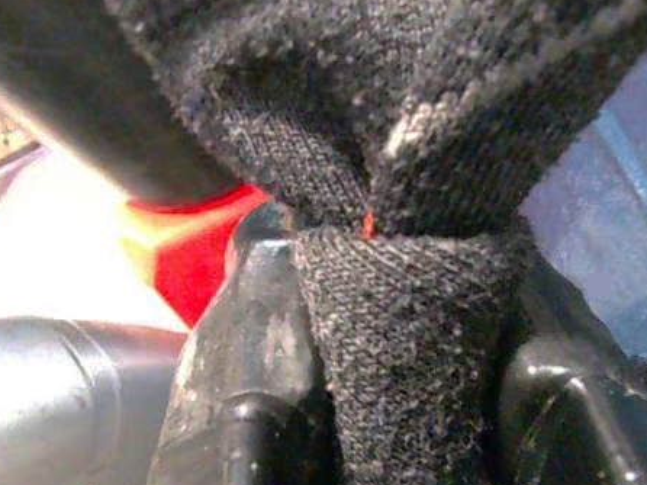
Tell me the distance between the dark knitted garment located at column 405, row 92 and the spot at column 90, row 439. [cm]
25 cm.
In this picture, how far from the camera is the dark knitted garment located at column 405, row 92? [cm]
5 cm.
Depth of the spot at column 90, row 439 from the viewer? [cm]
25 cm.
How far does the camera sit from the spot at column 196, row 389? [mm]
60 mm.
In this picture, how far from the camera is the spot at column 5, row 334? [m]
0.24 m.
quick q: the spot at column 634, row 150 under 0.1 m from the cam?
No.
